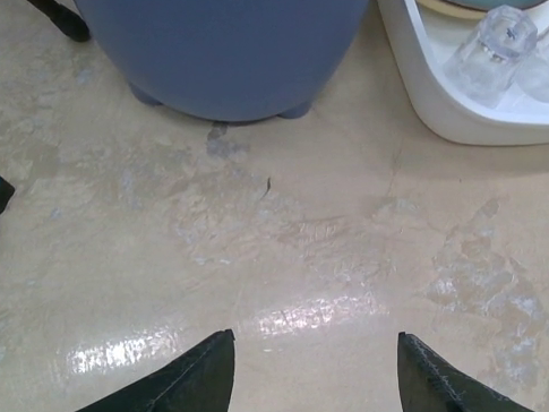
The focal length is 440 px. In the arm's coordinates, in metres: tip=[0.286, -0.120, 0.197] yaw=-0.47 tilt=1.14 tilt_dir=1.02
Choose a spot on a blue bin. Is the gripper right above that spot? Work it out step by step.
Blue bin: pixel (234, 57)
Where the gripper would land: (280, 371)
Gap right in the picture ≈ -0.042 m
Gap up in the picture ≈ 0.175 m
Picture right, in the arm's axes = (cos(yaw), sin(yaw)) = (cos(-0.47), sin(-0.47)) = (0.892, -0.453)
Picture up, in the arm's axes = (-sin(yaw), cos(yaw)) = (0.453, 0.892)
Move = gap right × picture right + gap up × picture up = -0.042 × (0.892, -0.453) + 0.175 × (0.453, 0.892) = (0.042, 0.175) m
New position = tip + move = (0.286, -0.120) + (0.042, 0.175) = (0.328, 0.055) m
Length of the move = √(0.042² + 0.175²) = 0.180 m
Lined up (within 0.02 m)? 0.180 ≥ 0.02, so no
